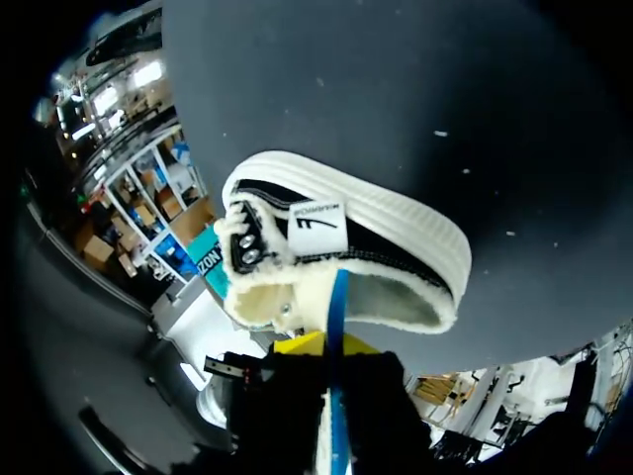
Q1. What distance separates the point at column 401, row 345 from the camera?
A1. The depth is 31.0 cm.

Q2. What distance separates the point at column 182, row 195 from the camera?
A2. The depth is 204.8 cm.

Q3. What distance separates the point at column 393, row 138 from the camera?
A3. The depth is 10.0 cm.

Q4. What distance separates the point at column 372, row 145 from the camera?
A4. The depth is 11.3 cm.

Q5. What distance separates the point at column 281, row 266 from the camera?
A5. The depth is 11.4 cm.

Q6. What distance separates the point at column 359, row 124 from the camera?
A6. The depth is 10.7 cm.

